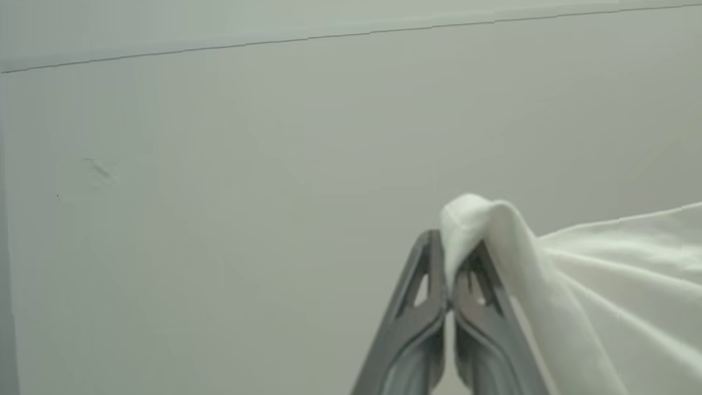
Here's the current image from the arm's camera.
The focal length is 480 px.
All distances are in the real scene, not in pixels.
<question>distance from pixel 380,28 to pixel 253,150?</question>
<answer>Taking depth into account, pixel 380,28 and pixel 253,150 are 22.8 cm apart.</answer>
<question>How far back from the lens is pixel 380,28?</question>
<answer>The camera is separated from pixel 380,28 by 63.5 cm.</answer>
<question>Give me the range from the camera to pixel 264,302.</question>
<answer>The picture puts pixel 264,302 at a depth of 58.7 cm.</answer>
